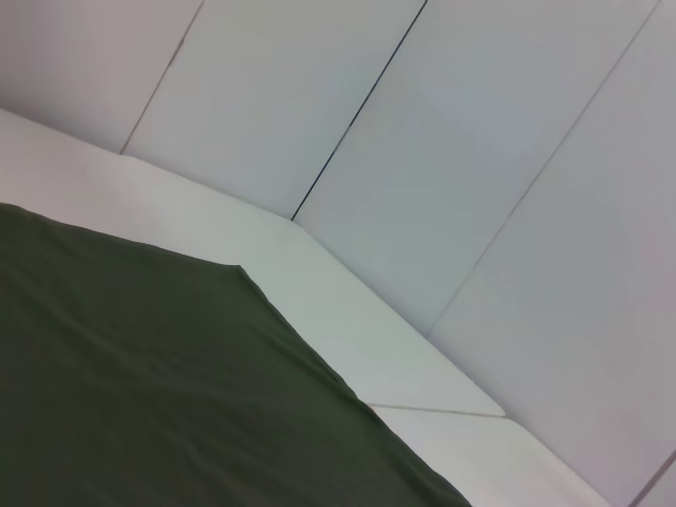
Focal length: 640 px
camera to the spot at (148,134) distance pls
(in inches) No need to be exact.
40 inches

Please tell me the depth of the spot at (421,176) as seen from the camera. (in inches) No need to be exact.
45 inches

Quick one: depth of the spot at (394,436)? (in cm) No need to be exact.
62 centimeters

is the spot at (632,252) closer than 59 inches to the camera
yes

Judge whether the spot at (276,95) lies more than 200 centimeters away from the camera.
no

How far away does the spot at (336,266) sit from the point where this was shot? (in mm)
1150 millimeters

